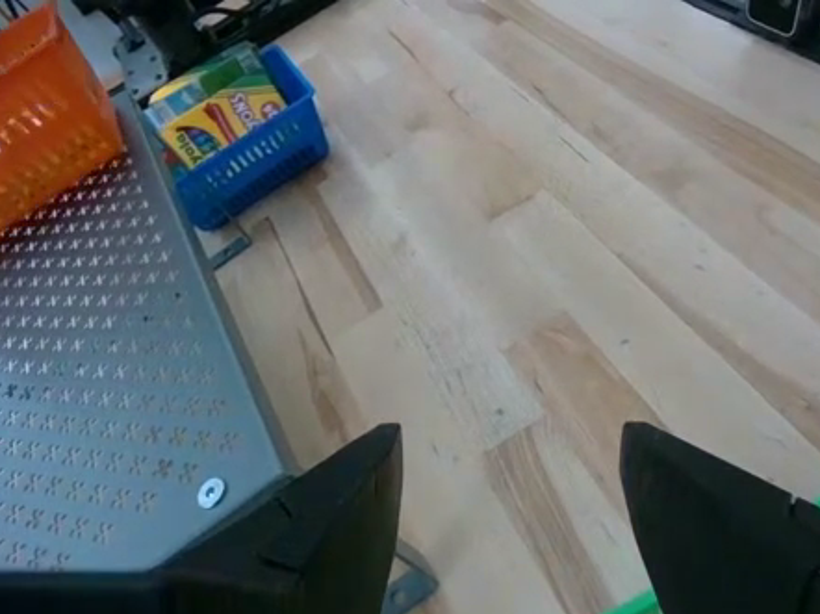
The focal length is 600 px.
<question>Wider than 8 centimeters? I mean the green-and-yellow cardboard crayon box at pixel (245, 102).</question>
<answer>No.</answer>
